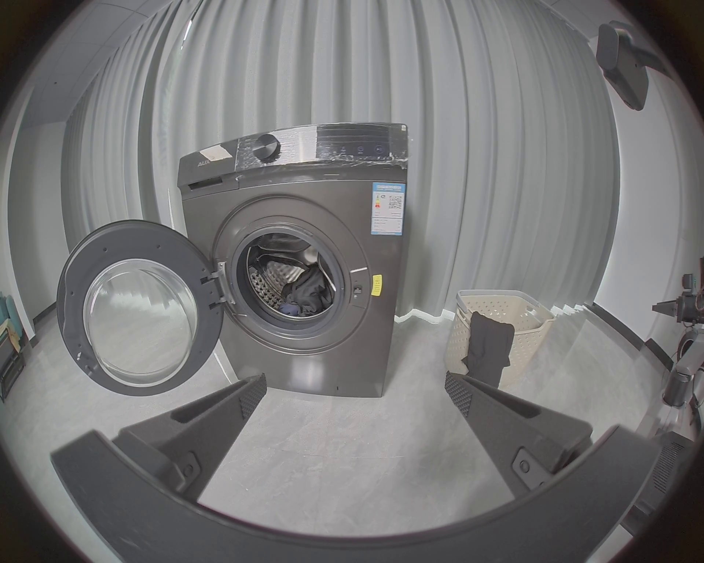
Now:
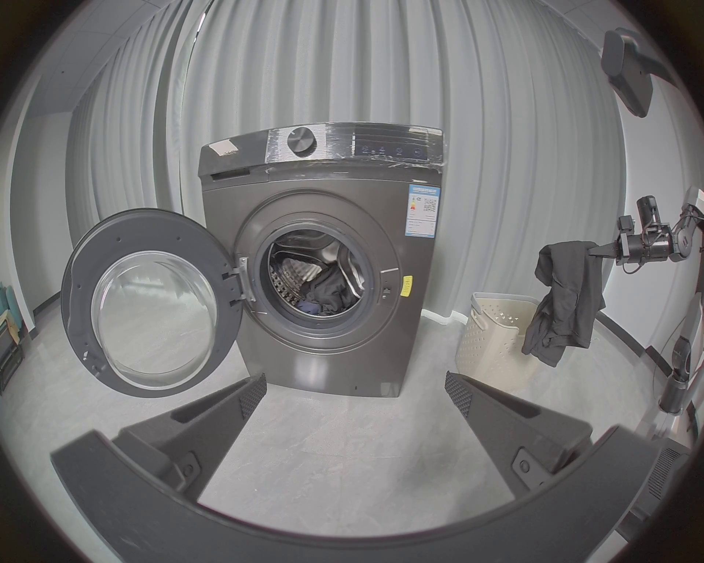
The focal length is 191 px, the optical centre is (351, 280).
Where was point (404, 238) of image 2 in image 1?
[371, 237]
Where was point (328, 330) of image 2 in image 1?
[305, 330]
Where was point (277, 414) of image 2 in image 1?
[262, 414]
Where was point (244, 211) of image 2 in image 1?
[219, 217]
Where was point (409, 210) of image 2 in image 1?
[374, 209]
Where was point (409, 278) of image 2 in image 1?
[379, 277]
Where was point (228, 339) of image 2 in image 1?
[210, 340]
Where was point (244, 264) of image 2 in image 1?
[222, 268]
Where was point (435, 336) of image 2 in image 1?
[424, 335]
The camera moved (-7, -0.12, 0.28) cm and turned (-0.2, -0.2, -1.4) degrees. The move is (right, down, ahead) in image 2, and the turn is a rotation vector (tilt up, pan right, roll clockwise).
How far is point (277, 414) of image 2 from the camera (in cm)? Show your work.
In image 1: (262, 414)
Lens distortion: too large to triangulate
Estimated depth ≈ 56.6 cm
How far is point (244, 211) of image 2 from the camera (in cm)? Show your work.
In image 1: (219, 217)
Lens distortion: too large to triangulate
Estimated depth ≈ 41.1 cm
